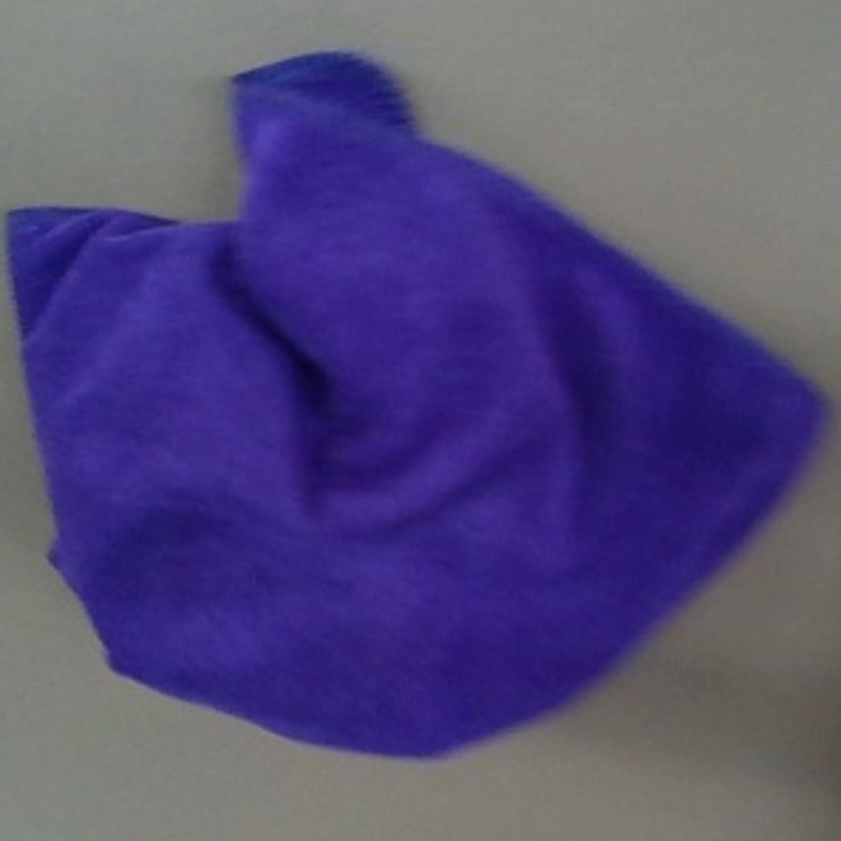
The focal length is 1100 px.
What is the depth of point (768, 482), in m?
0.310
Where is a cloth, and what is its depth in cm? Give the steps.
Position in the image: (378, 477)
Edge pixels: (30, 210), (629, 646)
Apparent size = sqrt((629 - 30)^2 + (646 - 210)^2) = 741 px
True size ≈ 20.7 cm
Depth = focal length * true size / apparent size = 1100 * 20.7 / 741 = 30.7 cm
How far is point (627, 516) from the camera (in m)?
0.312
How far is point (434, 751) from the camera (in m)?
0.328
